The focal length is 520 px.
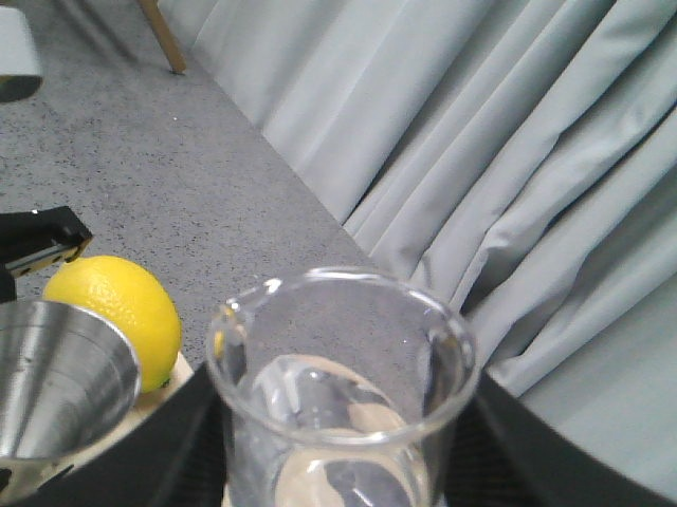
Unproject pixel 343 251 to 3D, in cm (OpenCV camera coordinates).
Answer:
(0.1, 1.2, 62.2)

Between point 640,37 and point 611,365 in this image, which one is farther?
point 611,365

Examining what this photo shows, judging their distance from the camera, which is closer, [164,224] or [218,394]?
[218,394]

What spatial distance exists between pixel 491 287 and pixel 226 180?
1.047ft

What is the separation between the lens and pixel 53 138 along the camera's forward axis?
1.549 ft

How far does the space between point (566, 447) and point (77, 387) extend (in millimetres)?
127

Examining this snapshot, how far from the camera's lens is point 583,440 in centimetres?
54.7

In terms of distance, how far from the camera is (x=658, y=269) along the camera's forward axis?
0.463 metres

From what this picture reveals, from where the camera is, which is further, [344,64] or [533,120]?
[344,64]

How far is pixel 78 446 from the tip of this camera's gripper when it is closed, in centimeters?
7.2

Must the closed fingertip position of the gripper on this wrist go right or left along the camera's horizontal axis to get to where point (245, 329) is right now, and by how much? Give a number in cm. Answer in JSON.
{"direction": "left", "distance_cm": 2.0}

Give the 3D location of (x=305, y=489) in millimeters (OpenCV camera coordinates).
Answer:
(-6, 37, 79)

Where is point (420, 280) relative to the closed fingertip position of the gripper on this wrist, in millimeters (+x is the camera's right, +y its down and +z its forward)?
(94, 14, 506)

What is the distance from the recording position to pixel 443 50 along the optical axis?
1.885 feet

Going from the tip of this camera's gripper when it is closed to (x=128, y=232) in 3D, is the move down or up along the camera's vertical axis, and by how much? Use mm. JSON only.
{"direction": "up", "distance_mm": 40}

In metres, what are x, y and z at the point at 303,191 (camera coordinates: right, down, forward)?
(-0.051, -0.066, 0.676)

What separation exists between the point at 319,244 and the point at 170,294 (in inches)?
8.81

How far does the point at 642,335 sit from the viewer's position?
511 mm

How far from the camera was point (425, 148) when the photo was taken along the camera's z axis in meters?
0.583

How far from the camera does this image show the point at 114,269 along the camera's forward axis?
29.3cm

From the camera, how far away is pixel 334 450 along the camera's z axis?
0.072 m

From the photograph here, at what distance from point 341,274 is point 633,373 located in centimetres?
51.9

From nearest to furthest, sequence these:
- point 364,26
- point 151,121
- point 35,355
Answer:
1. point 35,355
2. point 151,121
3. point 364,26

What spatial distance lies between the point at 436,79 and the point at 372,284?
53.4 centimetres

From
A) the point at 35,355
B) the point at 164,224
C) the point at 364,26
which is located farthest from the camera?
the point at 364,26

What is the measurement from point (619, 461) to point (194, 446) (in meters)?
0.563

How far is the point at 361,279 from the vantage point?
107 millimetres
